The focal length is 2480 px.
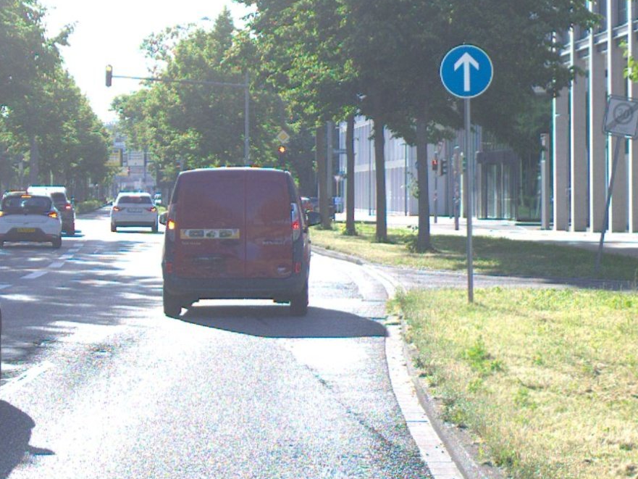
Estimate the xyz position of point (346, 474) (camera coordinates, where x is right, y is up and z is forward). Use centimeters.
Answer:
(15, -126, 1350)

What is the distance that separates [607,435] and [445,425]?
102 inches

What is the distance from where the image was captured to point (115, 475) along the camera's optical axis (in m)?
13.2

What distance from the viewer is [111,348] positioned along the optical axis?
75.7ft

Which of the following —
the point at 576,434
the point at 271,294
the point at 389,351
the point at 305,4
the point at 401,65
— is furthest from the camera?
the point at 305,4

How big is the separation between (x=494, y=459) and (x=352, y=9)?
44.6 m

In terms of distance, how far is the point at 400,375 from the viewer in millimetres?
20174

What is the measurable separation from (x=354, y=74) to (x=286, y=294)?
38622 mm

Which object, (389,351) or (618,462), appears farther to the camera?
(389,351)

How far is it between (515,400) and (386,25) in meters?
39.2

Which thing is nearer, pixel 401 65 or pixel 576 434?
pixel 576 434

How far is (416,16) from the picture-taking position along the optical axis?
5459 cm

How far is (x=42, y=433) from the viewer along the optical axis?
1522 cm

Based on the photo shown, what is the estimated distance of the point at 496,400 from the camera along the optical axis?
52.0ft

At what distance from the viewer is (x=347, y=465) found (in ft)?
45.9

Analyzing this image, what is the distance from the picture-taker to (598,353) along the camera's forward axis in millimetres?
20976

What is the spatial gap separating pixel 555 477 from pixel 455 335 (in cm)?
1005

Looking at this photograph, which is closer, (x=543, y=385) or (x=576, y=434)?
(x=576, y=434)

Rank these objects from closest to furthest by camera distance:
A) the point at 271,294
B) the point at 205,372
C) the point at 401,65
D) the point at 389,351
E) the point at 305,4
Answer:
1. the point at 205,372
2. the point at 389,351
3. the point at 271,294
4. the point at 401,65
5. the point at 305,4

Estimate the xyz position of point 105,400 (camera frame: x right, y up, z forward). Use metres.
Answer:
(-1.51, -1.14, 17.56)

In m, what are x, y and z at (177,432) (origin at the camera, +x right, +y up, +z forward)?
(-0.88, -1.20, 15.46)

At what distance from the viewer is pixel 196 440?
14.9m

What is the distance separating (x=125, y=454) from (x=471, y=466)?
1985 mm
